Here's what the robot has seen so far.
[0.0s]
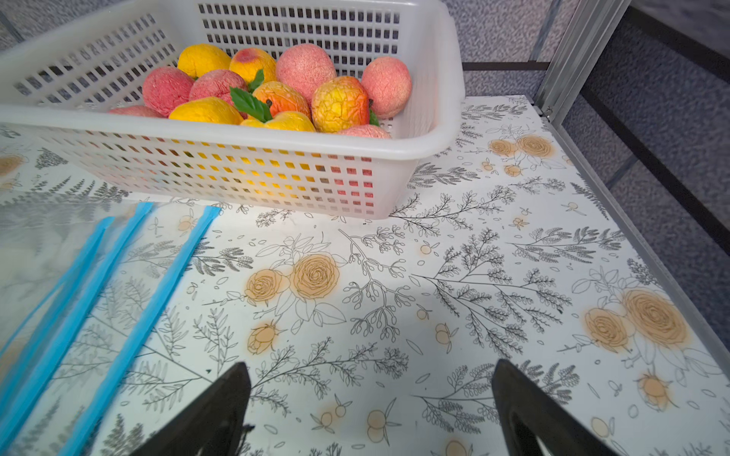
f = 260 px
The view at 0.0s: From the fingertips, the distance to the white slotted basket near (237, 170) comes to 170 mm.
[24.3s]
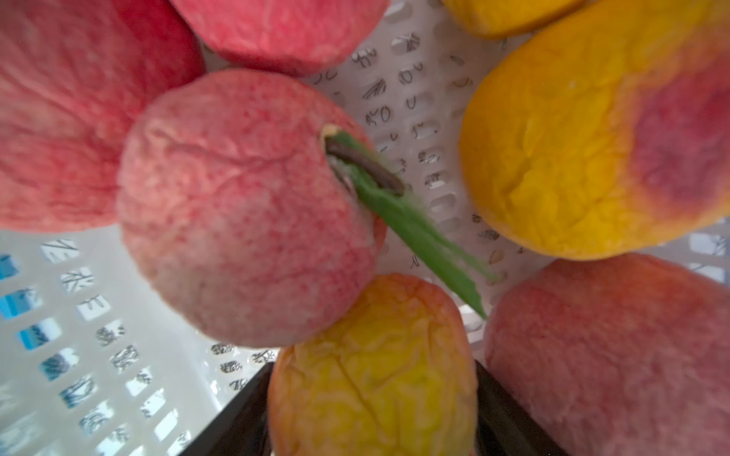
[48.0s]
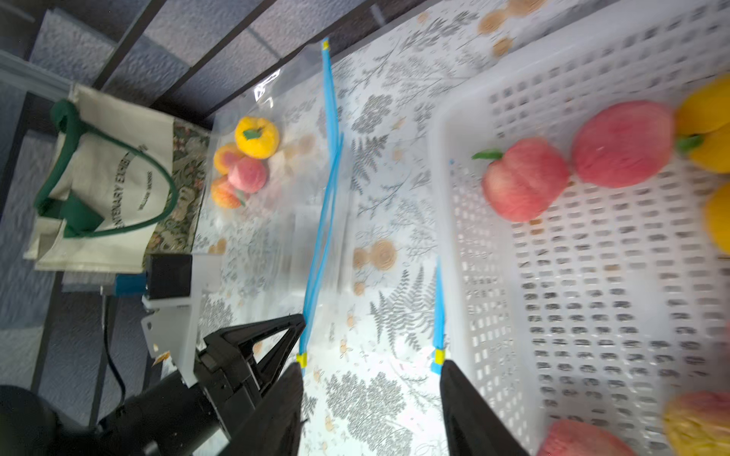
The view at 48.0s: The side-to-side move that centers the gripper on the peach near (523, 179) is 127 mm right.
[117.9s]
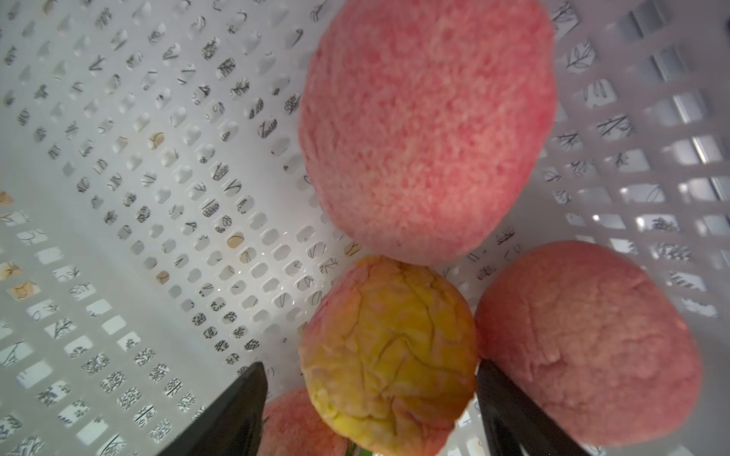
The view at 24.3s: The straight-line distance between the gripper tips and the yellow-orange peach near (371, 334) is 39 mm.
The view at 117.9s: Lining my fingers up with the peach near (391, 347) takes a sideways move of 7 mm right.
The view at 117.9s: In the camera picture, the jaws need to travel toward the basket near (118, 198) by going up.
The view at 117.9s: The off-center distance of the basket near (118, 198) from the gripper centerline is 132 mm left.
